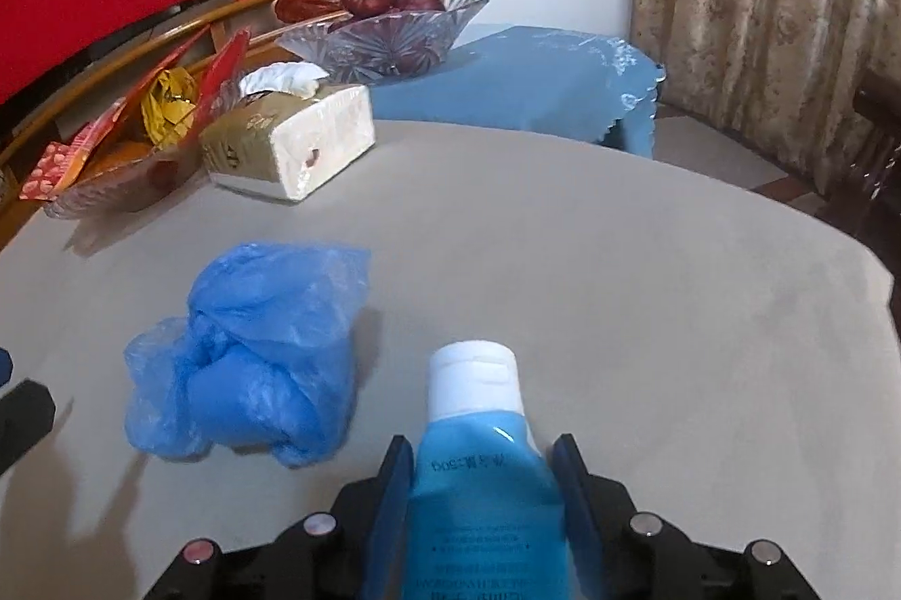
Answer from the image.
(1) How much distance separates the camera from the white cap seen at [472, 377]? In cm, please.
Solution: 11.8cm
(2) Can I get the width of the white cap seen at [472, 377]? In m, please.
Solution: 0.026m
